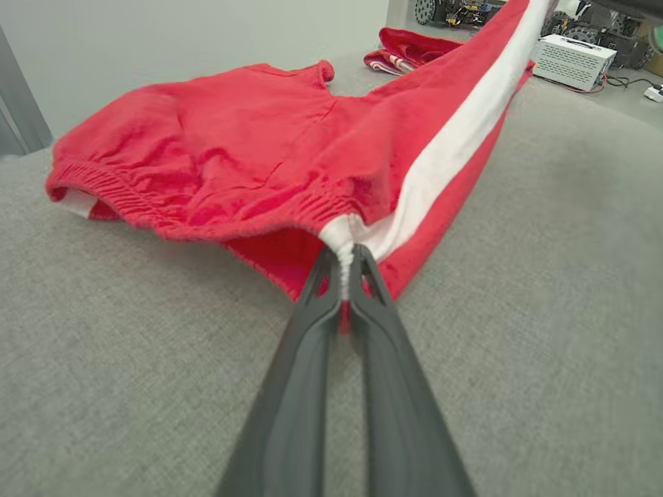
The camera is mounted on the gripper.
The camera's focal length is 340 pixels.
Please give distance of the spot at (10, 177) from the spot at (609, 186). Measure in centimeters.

I'd say 46.3 cm.

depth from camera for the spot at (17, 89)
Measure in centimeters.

The spot at (17, 89) sits about 44.5 cm away.

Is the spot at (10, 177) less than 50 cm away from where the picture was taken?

Yes

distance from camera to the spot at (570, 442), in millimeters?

Maybe 137 mm.

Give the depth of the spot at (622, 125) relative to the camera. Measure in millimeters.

It's roughly 388 mm from the lens.

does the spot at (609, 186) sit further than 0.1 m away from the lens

Yes

